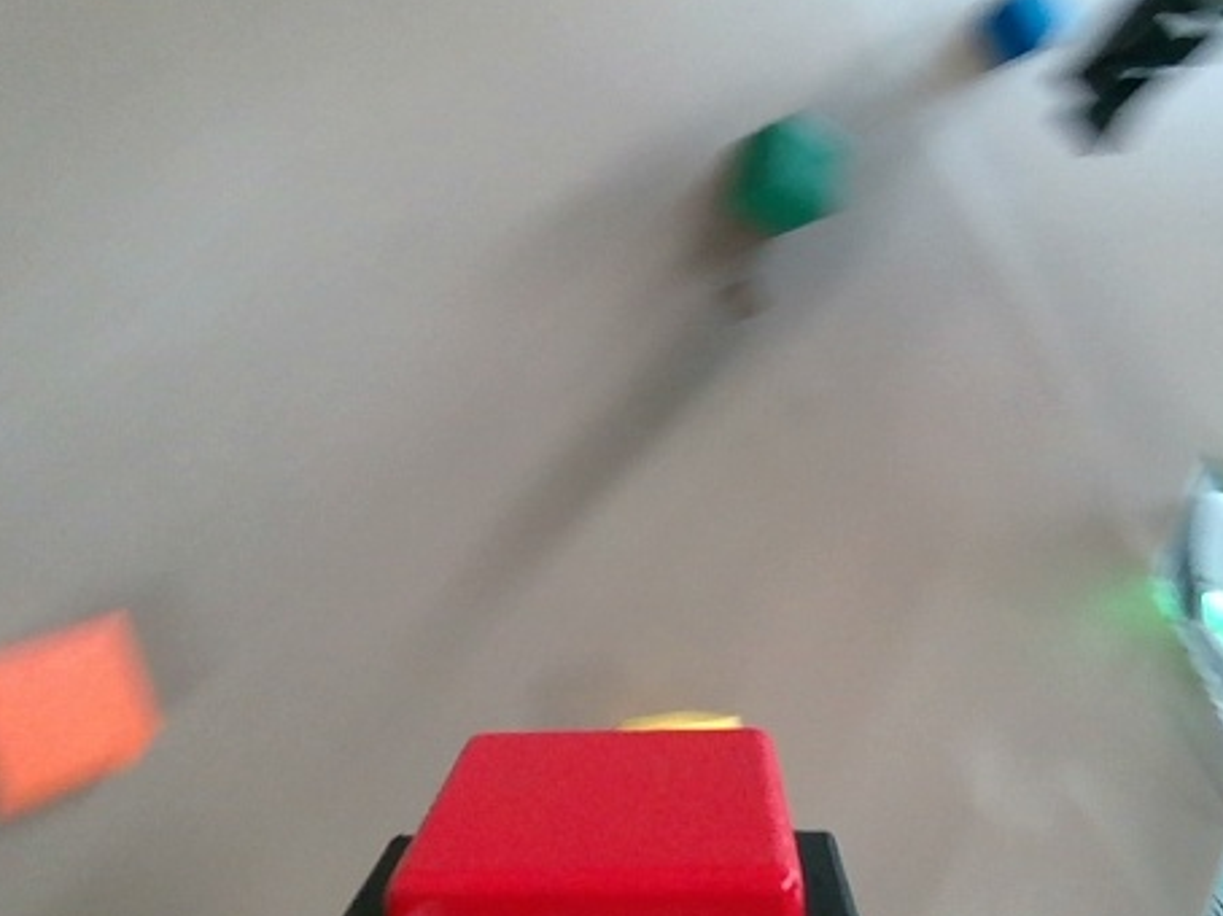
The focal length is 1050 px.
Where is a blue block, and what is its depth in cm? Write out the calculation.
Location: (1027, 20)
Opposite edges: (989, 40), (1059, 0)
Size in pixels = √((1059 - 989)² + (40 - 0)²) = 81 px
True size ≈ 6.8 cm
Depth = focal length · true size / size in pixels = 1050 · 6.8 / 81 = 88.1 cm
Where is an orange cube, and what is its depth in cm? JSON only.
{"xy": [52, 715], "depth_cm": 38.5}
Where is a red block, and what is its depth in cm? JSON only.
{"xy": [596, 890], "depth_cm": 12.5}
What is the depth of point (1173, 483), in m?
1.053
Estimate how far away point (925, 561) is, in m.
0.787
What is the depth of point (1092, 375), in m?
0.979
